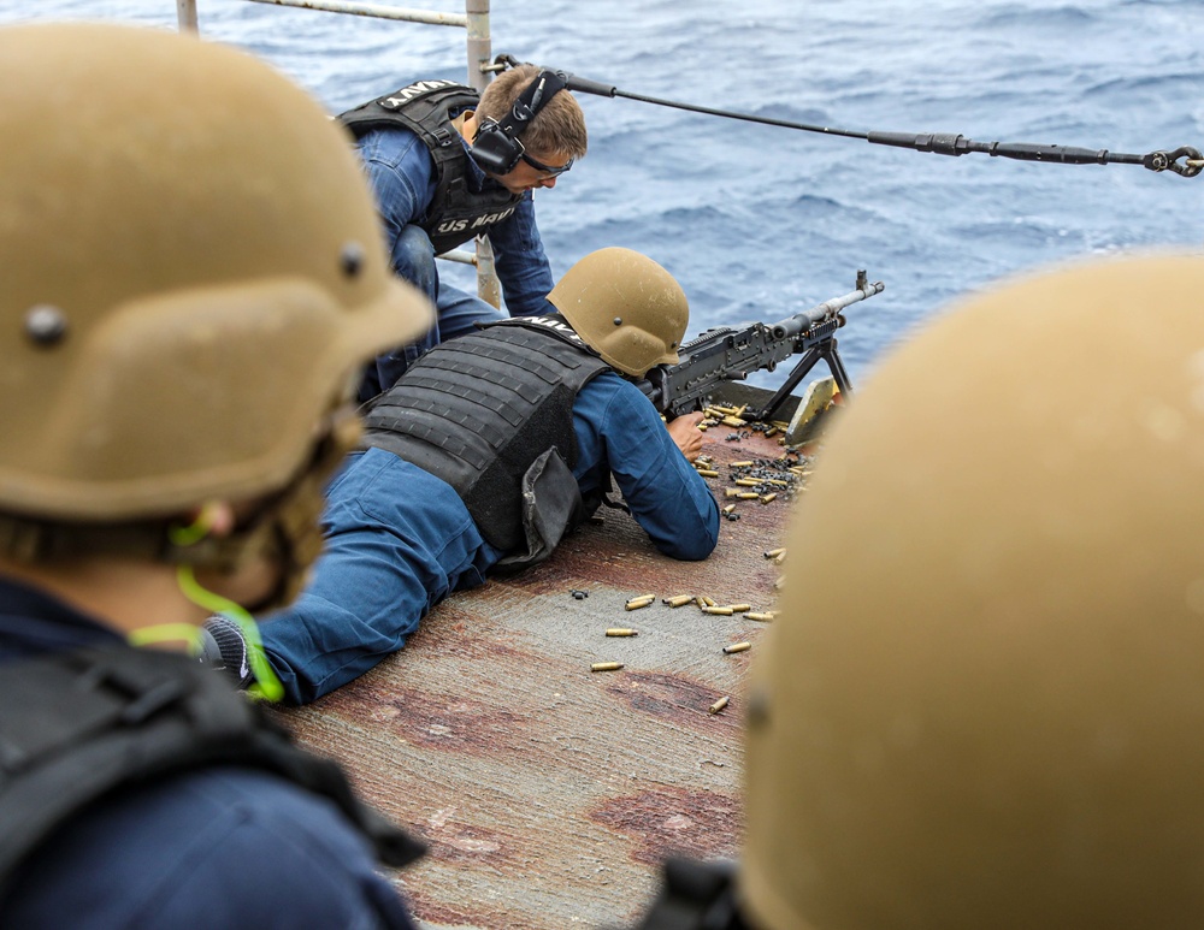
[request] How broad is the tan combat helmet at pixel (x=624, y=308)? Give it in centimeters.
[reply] Somewhere near 25 cm.
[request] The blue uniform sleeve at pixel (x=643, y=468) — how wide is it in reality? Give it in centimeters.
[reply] About 18 cm.
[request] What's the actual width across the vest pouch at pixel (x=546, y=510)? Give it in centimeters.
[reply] About 11 cm across.
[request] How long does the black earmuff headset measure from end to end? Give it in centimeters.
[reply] Best guess, 25 cm.
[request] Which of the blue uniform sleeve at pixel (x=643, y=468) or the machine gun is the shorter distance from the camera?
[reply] That's the blue uniform sleeve.
